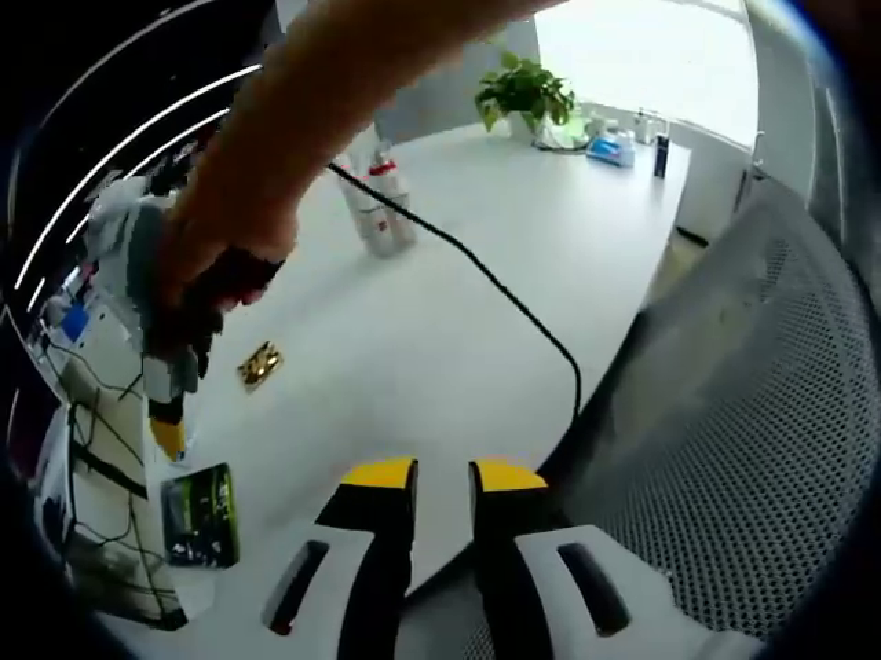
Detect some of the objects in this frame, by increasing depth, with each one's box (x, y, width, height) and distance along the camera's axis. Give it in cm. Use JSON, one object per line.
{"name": "white bottle", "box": [369, 143, 48, 106], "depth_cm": 37.9}
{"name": "black bottle", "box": [654, 135, 15, 44], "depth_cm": 52.2}
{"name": "white bottle", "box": [618, 131, 17, 37], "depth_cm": 63.6}
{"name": "green potted plant", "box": [475, 51, 100, 92], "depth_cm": 73.7}
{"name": "white bottle", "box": [633, 109, 21, 35], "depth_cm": 92.4}

